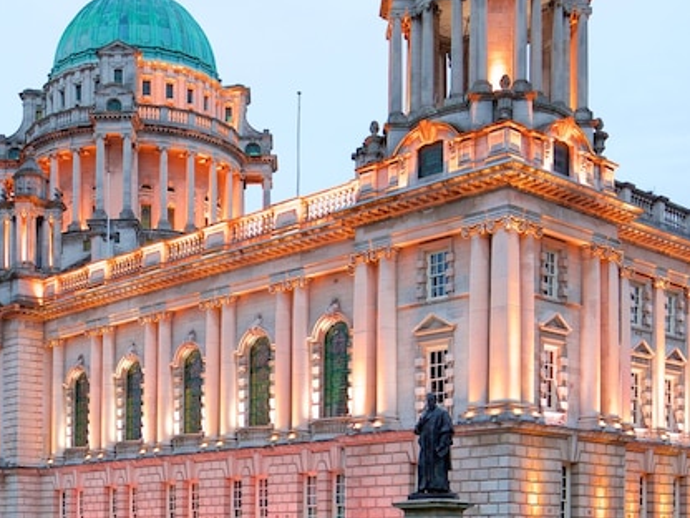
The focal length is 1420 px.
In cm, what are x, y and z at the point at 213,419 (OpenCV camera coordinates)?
(-582, 706, 6280)

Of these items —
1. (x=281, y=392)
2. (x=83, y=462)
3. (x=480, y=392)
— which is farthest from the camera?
(x=83, y=462)

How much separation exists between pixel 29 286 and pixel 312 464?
966 inches

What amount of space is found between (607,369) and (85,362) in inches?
1160

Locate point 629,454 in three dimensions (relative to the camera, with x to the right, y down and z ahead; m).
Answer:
(10.65, 7.31, 54.62)

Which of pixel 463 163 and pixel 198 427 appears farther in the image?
pixel 198 427

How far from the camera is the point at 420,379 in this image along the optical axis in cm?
5268

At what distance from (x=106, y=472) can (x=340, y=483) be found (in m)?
17.4

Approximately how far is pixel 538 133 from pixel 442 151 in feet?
12.1

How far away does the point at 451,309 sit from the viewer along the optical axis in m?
51.4

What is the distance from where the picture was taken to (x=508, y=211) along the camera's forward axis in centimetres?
4918

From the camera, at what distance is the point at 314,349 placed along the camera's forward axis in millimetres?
57872

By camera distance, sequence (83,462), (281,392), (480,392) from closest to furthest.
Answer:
1. (480,392)
2. (281,392)
3. (83,462)

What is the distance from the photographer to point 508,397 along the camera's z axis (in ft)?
159

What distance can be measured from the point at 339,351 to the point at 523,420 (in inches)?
446

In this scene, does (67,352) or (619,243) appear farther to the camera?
(67,352)

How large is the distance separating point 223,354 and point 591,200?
61.4 feet

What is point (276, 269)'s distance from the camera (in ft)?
196

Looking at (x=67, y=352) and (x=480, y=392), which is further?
(x=67, y=352)

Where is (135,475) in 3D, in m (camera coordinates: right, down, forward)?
(-9.87, 10.18, 66.82)

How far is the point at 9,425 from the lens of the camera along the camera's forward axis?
240 ft

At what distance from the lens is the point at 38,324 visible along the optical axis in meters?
74.3

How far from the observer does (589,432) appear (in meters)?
51.0
